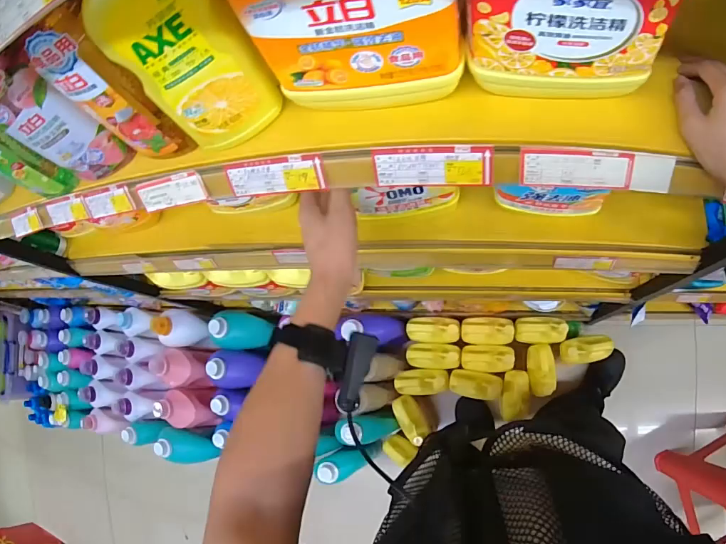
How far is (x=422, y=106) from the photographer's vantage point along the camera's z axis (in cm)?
33.1

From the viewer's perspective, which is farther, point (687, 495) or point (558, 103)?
point (687, 495)

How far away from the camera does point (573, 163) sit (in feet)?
0.99

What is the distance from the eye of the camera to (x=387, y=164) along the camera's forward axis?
343 mm

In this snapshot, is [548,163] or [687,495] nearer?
[548,163]

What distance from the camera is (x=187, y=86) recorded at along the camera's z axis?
0.29 m

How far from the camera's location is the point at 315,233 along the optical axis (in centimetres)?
43.2

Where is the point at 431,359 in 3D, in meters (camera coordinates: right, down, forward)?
(0.178, 0.231, 1.123)

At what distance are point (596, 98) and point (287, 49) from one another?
0.778 feet

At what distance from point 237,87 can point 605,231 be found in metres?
0.49

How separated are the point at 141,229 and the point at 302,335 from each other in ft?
1.48

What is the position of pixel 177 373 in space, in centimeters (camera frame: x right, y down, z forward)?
(-59.6, 30.0, 126.5)

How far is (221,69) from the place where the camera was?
294mm

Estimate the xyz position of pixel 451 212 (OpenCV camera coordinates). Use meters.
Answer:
(0.116, -0.081, 0.575)

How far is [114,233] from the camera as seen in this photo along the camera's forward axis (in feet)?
2.23

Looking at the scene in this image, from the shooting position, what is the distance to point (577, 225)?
1.779 ft

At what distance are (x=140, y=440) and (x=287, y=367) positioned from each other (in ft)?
3.81

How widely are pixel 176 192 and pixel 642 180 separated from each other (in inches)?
16.55

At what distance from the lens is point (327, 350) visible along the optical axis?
408 millimetres

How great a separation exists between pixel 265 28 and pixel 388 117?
0.13 metres
